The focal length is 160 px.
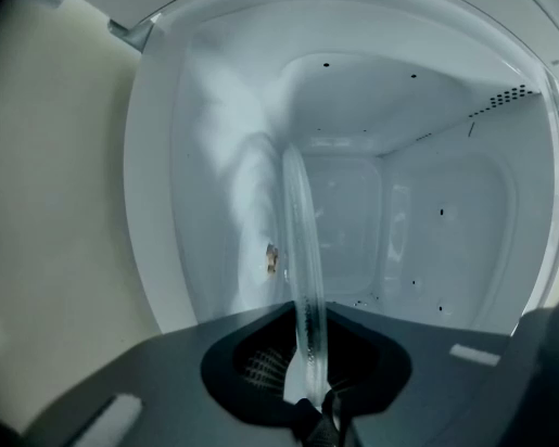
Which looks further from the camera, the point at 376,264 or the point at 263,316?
the point at 376,264

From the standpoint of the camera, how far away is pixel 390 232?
0.820 ft

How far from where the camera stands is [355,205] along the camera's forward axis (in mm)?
272

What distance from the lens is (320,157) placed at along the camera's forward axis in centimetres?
26.5

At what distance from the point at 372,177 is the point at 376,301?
0.245 meters

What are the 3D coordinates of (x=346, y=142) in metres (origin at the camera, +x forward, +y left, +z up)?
(0.225, -0.101, 0.127)

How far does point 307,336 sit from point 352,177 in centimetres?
25.7

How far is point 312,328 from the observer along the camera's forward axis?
0.294ft

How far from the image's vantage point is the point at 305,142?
235mm

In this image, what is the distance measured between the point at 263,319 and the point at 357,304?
279mm

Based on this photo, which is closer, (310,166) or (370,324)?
(370,324)

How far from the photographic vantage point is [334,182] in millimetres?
270

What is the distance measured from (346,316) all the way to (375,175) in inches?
10.52

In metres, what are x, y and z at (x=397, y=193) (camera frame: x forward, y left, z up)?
(0.227, -0.195, 0.051)

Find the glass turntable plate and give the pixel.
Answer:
(296,242)

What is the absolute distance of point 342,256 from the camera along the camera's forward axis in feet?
0.955

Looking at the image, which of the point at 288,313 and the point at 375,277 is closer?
the point at 288,313

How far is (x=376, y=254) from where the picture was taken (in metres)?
0.282
